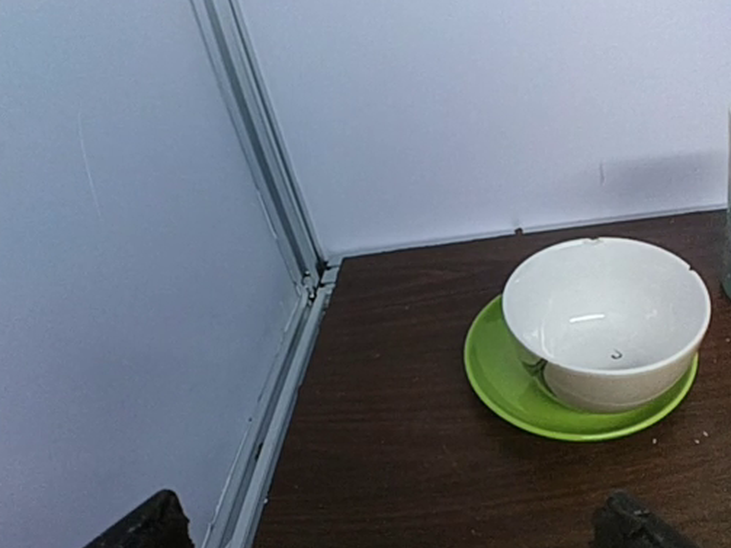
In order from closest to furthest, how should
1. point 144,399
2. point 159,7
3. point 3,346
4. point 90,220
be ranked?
1. point 3,346
2. point 90,220
3. point 144,399
4. point 159,7

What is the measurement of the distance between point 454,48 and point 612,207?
222 millimetres

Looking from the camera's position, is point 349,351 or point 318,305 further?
point 318,305

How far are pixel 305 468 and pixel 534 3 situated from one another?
1.333 ft

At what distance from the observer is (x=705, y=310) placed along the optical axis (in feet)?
0.693

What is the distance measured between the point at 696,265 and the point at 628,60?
193 mm

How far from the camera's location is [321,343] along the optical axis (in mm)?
389

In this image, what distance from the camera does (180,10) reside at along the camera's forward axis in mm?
350

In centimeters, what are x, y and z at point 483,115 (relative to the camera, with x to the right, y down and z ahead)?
(10.7, -14.6, 42.4)

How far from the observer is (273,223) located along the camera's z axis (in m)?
0.480

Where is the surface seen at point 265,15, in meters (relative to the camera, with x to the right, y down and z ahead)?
(-0.094, -0.237, 0.402)

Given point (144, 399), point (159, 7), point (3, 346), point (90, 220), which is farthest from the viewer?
point (159, 7)

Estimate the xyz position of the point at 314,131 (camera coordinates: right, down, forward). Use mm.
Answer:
(-50, -137, 458)

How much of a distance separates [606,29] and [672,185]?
0.172 metres

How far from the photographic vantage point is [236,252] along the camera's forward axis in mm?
404

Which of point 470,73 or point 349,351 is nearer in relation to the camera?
point 349,351

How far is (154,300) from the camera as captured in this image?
11.66 inches

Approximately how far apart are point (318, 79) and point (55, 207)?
27.9cm

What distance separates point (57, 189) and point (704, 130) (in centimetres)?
53.1

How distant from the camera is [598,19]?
357 millimetres

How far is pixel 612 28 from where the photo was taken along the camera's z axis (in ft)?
1.178

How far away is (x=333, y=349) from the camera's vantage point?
0.381 metres
